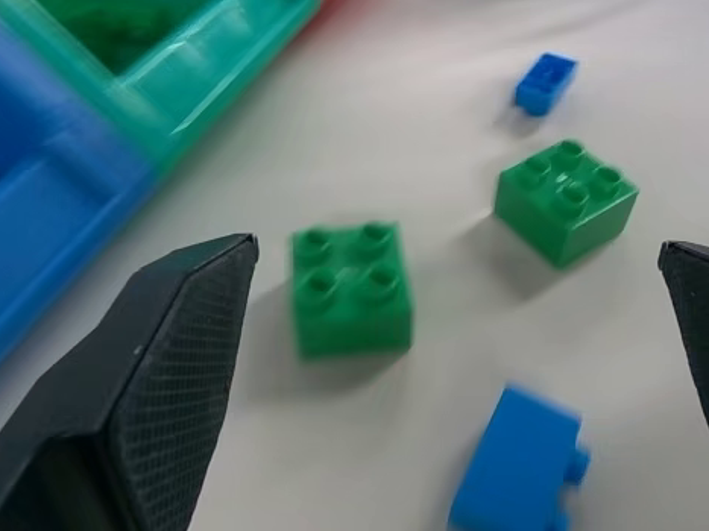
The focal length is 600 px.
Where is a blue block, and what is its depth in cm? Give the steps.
Pixel: (527, 454)
Endpoints: (474, 453), (559, 493)
Size in pixels = √((559 − 474)² + (493 − 453)²) = 94 px
Actual size ≈ 2.0 cm
Depth = focal length × actual size ÷ size in pixels = 600 × 2.0 ÷ 94 = 12.8 cm
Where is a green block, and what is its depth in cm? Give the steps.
Pixel: (560, 199)
Endpoints: (522, 163), (609, 239)
Size in pixels = √((609 − 522)² + (239 − 163)²) = 116 px
Actual size ≈ 3.8 cm
Depth = focal length × actual size ÷ size in pixels = 600 × 3.8 ÷ 116 = 19.7 cm
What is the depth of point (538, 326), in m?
0.178
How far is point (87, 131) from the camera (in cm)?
16.6
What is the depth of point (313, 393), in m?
0.163
